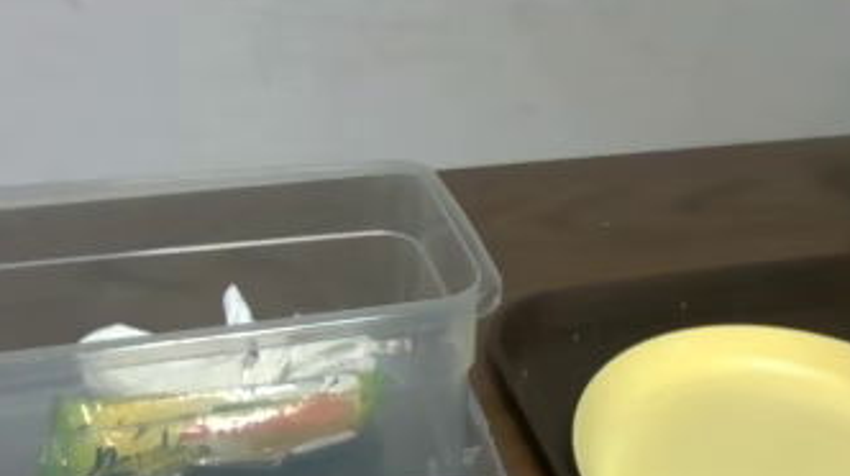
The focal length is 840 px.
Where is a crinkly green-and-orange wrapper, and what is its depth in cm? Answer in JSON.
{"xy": [129, 441], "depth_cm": 25.8}
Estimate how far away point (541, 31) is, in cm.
59.5
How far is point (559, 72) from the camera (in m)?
0.61
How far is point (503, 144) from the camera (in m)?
0.63
